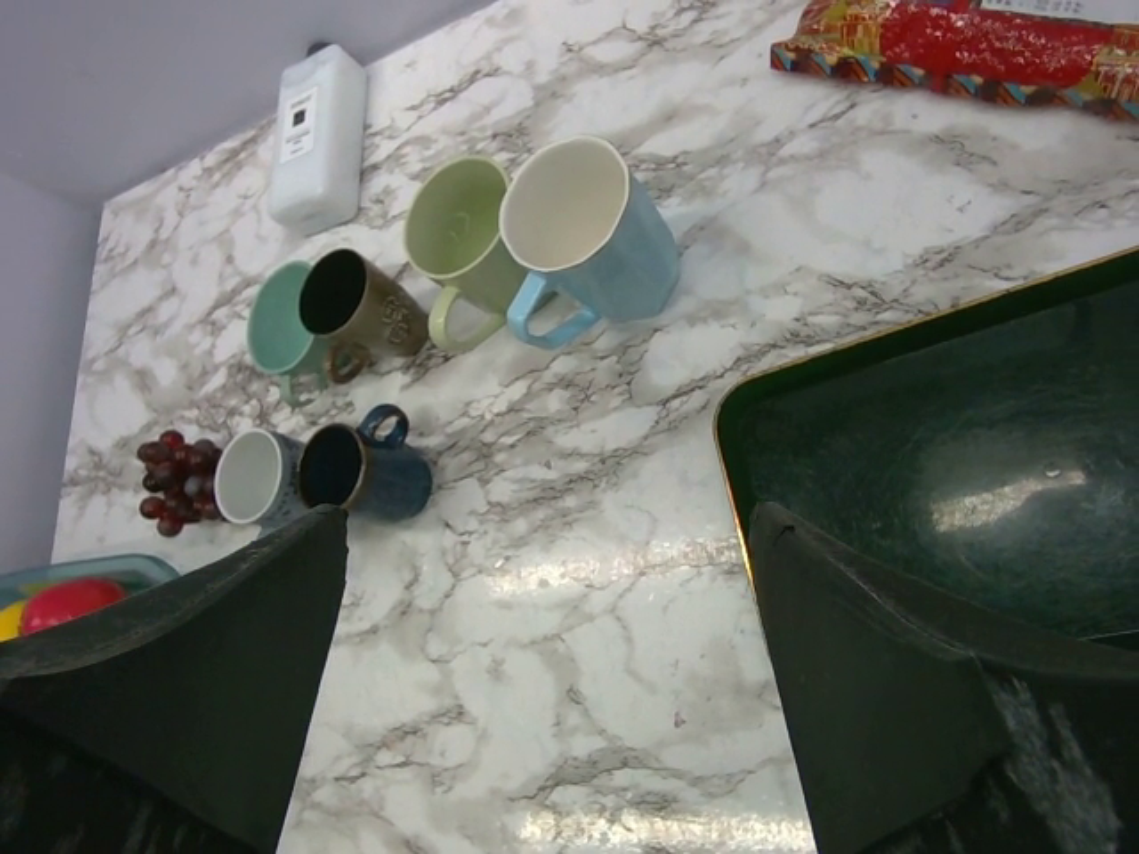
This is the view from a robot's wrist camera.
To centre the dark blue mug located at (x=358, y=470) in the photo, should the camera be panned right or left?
left
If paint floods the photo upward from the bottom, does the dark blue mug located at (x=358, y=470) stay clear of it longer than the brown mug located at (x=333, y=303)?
no
